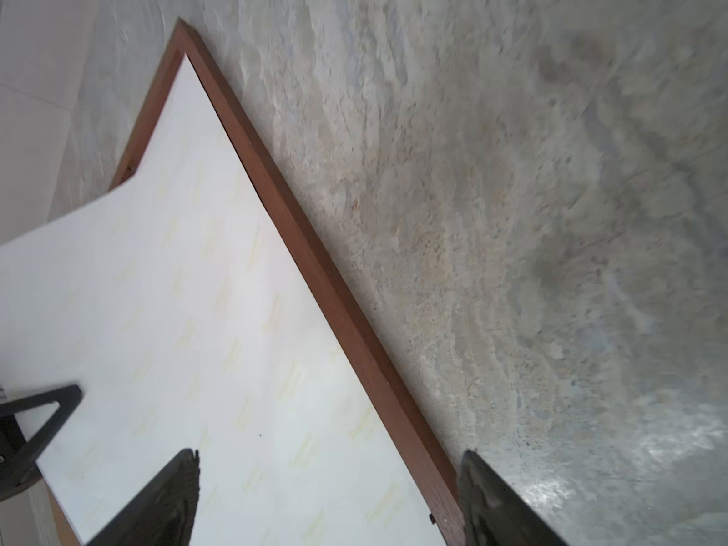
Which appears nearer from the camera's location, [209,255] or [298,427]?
[298,427]

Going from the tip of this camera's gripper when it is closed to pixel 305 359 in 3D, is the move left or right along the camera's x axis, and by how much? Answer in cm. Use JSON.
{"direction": "left", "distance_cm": 2.9}

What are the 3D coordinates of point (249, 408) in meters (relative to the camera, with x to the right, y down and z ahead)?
(-0.090, 0.100, 0.226)

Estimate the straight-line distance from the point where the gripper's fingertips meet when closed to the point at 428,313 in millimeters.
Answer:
94

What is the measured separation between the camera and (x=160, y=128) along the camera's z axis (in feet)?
0.908

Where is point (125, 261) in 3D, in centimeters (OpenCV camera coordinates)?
(-24.2, -1.1, 28.6)

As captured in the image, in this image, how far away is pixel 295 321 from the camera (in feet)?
0.678

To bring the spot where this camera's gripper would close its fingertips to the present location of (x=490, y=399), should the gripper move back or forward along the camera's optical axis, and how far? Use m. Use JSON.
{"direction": "forward", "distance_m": 0.060}

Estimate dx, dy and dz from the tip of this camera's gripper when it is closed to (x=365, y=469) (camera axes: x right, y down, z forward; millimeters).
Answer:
(12, 56, 91)

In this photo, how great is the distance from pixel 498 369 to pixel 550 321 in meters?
0.029

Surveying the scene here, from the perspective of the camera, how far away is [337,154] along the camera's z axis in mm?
191

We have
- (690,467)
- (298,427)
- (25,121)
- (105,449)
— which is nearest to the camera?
(690,467)

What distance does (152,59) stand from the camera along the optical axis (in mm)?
289

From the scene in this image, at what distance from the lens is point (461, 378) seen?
0.157 meters

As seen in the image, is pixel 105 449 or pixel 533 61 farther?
pixel 105 449

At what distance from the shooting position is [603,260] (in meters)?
0.134

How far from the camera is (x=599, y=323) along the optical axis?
133mm

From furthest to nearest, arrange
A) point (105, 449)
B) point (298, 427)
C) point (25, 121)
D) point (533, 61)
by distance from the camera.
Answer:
point (25, 121) > point (105, 449) > point (298, 427) > point (533, 61)

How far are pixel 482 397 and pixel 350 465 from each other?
0.304ft

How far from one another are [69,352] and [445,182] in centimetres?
36.3

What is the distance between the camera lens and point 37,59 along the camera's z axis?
0.348m

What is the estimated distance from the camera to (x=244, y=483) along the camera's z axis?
0.229 metres

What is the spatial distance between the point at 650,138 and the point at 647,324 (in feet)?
0.212

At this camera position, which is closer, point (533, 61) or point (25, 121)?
point (533, 61)

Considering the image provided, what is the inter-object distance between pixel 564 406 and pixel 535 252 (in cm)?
6.2

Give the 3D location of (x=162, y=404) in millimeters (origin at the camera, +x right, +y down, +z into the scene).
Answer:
(-191, 116, 263)

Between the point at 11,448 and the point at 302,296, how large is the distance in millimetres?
288
